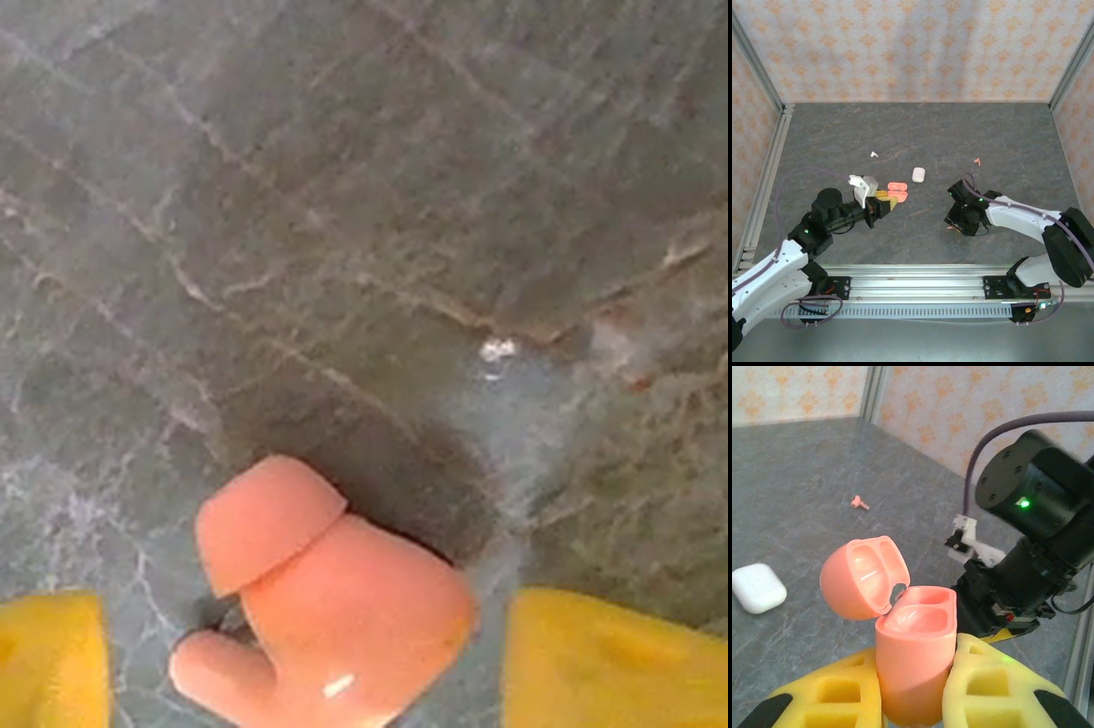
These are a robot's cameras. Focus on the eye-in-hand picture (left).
Input: What gripper opening do I need for the coral-pink earbud seen at (x=332, y=617)? Answer in inches. Answer in JSON.
Output: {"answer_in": 0.8}
Input: What's the camera's distance to the coral-pink earbud seen at (x=332, y=617)? Answer in inches. Answer in JSON.
Output: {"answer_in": 3.6}
